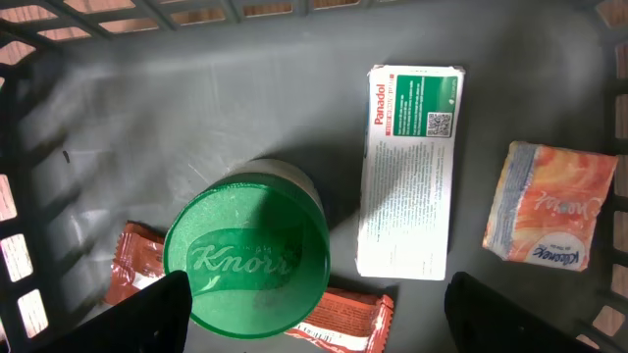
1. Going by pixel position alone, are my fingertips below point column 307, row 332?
no
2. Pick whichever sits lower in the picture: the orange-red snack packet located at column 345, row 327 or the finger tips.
the orange-red snack packet located at column 345, row 327
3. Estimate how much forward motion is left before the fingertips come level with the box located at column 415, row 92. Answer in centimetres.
about 10.9 centimetres
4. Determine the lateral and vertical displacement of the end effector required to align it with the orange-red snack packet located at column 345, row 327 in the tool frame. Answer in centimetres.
1.9 centimetres right; 9.8 centimetres down
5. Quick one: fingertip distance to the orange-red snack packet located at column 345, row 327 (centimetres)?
about 11.9 centimetres
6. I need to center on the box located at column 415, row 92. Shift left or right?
right
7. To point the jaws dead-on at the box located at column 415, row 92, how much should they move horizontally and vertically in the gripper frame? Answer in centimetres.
5.6 centimetres right; 3.7 centimetres up
